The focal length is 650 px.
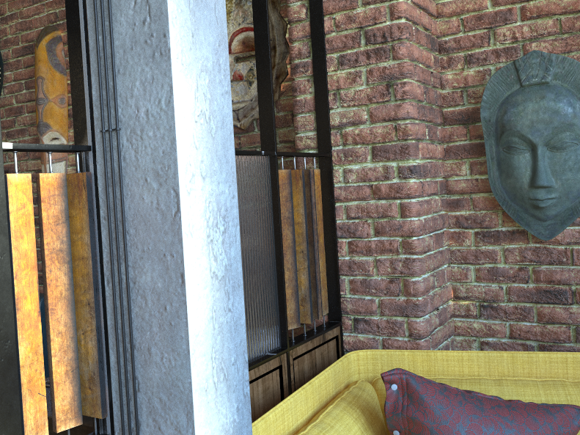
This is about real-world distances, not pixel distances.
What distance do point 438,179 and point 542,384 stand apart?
31.4 inches

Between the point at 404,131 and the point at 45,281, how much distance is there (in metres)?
1.34

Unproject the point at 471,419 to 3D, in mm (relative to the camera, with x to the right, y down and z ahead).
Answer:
(460, 515, 1712)

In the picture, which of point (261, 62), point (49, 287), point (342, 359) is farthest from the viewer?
point (342, 359)

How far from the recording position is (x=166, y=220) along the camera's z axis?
120cm

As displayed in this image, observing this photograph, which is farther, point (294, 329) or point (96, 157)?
point (294, 329)

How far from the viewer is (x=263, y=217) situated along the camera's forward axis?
6.26 ft

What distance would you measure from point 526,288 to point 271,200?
102 cm

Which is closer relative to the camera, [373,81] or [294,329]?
[373,81]

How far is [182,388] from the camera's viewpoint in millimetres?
1205

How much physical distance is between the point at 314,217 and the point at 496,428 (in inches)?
32.4

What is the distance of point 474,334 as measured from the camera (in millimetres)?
2465

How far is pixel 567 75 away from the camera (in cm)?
218

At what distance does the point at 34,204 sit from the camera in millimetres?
3587

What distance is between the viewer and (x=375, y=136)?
87.0 inches

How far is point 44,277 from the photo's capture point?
1205mm

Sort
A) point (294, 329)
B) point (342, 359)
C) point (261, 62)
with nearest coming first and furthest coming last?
point (261, 62), point (342, 359), point (294, 329)

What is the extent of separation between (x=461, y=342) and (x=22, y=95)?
8.83 feet

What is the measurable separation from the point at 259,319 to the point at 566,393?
0.90m

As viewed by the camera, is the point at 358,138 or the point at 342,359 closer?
the point at 342,359

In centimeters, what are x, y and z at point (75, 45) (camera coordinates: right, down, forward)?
(-44, -35, 128)

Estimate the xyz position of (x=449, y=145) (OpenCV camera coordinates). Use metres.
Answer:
(0.59, -0.27, 2.46)

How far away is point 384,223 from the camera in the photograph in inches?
87.2
